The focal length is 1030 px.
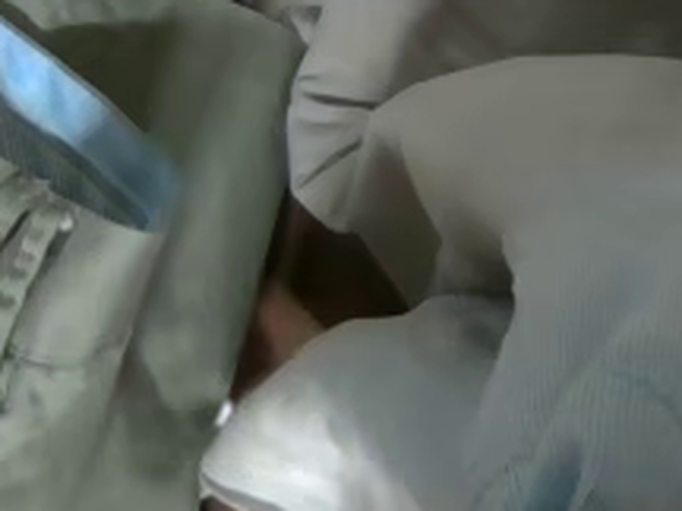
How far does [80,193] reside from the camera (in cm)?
27.3

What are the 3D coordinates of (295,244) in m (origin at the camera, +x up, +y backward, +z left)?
(0.004, -0.351, 0.014)

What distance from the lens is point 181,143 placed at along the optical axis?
30.8cm

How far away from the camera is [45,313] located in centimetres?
24.4

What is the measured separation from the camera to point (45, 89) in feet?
0.947

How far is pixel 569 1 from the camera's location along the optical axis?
29.3 cm

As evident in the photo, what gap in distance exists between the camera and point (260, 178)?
1.042 feet

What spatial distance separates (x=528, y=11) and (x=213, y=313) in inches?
5.09

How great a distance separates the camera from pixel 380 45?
0.300m

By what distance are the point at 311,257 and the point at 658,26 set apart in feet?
0.448

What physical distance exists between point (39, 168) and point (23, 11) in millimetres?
51

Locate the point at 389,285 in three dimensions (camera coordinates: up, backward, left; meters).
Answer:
(-0.010, -0.342, -0.017)

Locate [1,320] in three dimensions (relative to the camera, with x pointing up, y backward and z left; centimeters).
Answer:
(-1.4, -24.5, 7.4)

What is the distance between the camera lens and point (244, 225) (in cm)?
31.7

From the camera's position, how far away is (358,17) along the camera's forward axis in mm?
302
